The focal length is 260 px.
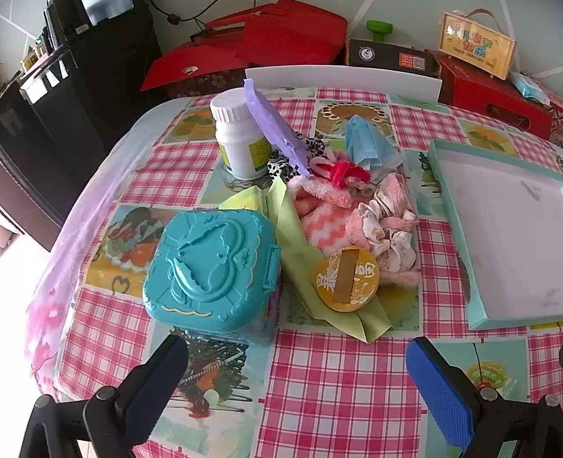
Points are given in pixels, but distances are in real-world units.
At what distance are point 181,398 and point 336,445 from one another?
0.131 meters

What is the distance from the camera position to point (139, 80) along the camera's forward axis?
58.0 cm

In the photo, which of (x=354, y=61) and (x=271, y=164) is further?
(x=354, y=61)

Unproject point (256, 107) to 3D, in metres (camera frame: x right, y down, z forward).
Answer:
(-0.021, -0.101, 0.201)

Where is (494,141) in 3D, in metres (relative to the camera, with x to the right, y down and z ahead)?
(0.360, -0.166, 0.324)

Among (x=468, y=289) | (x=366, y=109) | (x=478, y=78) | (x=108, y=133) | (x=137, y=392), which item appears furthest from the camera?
(x=108, y=133)

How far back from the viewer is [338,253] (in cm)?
20.4

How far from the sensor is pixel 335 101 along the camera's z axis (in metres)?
0.403

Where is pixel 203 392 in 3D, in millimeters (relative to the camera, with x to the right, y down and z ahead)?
(-66, 131, 177)

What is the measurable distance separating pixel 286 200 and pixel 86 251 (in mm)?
273

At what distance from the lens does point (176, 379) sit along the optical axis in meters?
0.084

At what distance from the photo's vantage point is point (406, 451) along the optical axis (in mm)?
124

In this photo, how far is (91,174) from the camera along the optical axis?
70.5cm

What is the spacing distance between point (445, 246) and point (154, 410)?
266 millimetres

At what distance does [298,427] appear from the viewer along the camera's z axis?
5.98 inches

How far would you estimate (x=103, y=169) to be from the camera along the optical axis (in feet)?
1.263

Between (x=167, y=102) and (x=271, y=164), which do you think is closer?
(x=271, y=164)

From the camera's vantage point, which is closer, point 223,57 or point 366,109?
point 366,109

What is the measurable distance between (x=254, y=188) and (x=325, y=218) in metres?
0.076

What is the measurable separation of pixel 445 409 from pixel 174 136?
0.467 m

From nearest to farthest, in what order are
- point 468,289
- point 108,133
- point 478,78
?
1. point 468,289
2. point 478,78
3. point 108,133

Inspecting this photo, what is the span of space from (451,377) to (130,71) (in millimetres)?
840

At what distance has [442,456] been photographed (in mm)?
113
